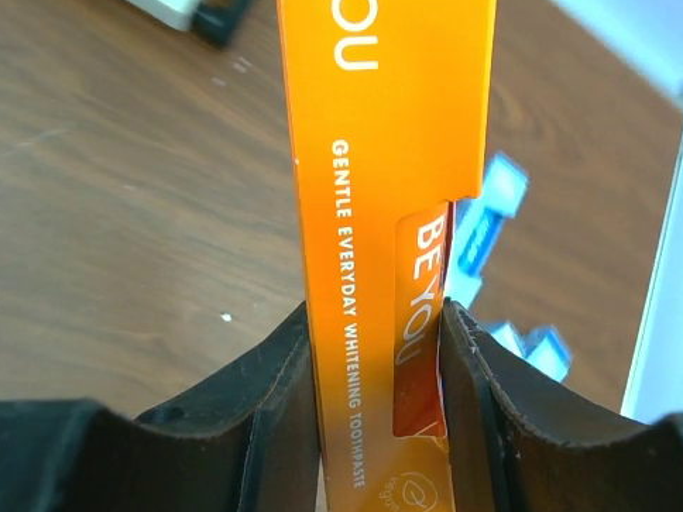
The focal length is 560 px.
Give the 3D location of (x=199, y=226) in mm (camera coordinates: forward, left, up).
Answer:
(382, 95, 20)

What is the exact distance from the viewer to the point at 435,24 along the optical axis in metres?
0.081

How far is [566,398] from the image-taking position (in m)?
0.077

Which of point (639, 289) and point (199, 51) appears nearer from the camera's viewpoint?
point (199, 51)

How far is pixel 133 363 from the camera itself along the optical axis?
1.172 ft

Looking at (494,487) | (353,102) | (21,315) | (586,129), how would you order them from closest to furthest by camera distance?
(494,487) → (353,102) → (21,315) → (586,129)

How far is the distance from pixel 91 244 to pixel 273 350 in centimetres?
29.0

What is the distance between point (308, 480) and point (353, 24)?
0.262 ft

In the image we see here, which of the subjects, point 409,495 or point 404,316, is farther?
point 409,495

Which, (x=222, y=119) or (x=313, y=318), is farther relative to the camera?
(x=222, y=119)

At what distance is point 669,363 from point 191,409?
593mm

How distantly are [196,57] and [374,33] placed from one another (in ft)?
1.139

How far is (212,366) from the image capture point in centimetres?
37.4

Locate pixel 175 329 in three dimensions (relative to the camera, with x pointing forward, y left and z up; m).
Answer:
(0.369, 0.106, -0.047)

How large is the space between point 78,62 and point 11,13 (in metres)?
0.045

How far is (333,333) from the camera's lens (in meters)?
0.110

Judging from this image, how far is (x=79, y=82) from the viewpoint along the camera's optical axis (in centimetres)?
36.4

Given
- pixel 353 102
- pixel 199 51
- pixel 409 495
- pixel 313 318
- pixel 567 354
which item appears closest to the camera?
pixel 353 102

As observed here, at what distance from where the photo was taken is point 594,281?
0.510 metres

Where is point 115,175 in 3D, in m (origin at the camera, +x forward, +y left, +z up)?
(0.366, 0.144, 0.052)

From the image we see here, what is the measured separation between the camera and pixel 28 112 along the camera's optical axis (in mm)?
352

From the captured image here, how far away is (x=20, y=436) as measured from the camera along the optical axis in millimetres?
35

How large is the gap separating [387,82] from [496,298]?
0.404 meters
